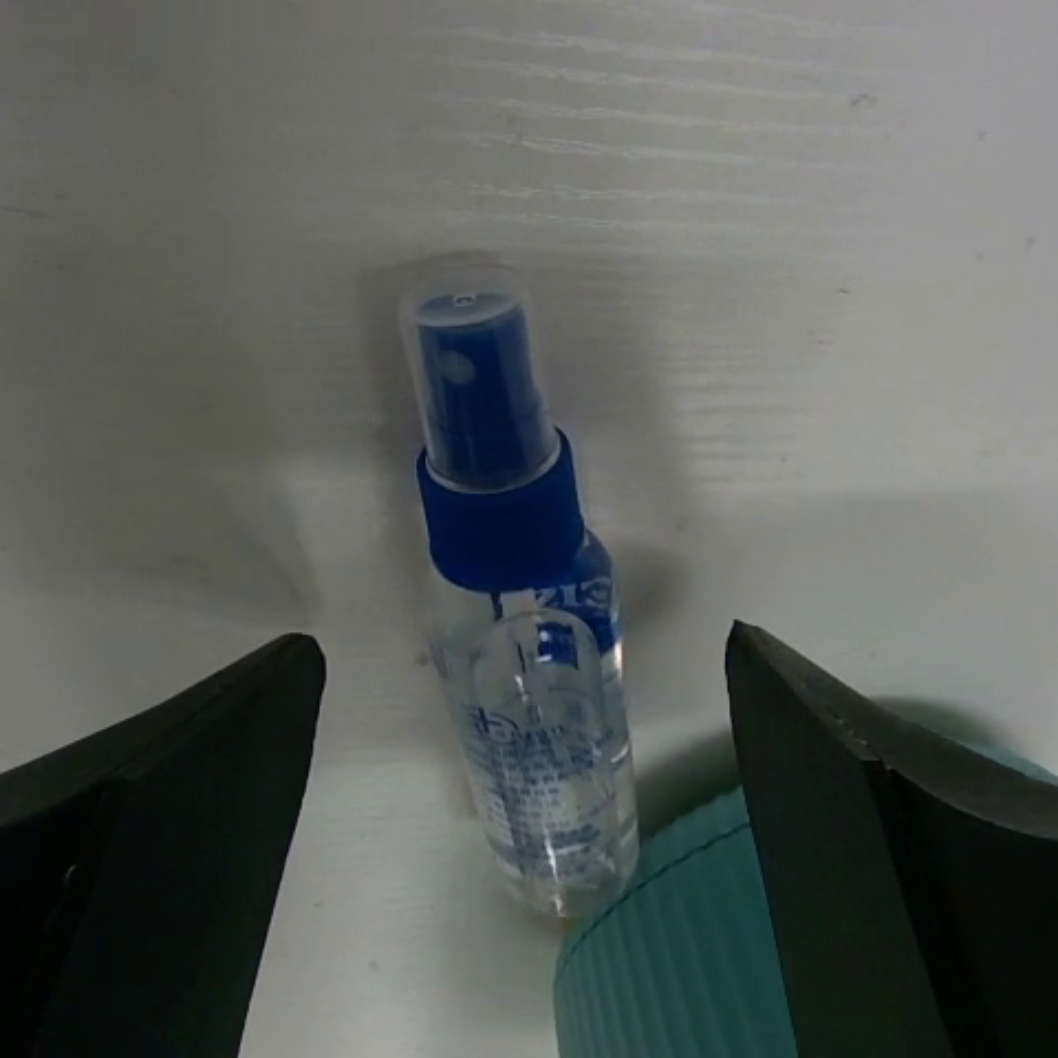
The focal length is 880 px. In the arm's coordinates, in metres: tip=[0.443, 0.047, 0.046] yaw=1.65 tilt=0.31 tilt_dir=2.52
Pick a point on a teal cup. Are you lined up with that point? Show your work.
Teal cup: pixel (684, 959)
Spot straight below the gripper: (522, 647)
Offset right in the image ≈ 0.026 m
Offset up in the image ≈ -0.067 m
Image right, in the arm's axes = (cos(yaw), sin(yaw)) = (cos(1.65), sin(1.65)) = (-0.079, 0.997)
Image up, in the arm's axes = (-sin(yaw), cos(yaw)) = (-0.997, -0.079)
Move = offset right × image right + offset up × image up = 0.026 × (-0.079, 0.997) + (-0.067) × (-0.997, -0.079) = (0.065, 0.031) m
New position = tip + move = (0.443, 0.047) + (0.065, 0.031) = (0.508, 0.078) m
Distance to move = √(0.065² + 0.031²) = 0.072 m
Lined up (within 0.02 m)? 0.072 ≥ 0.02, so no
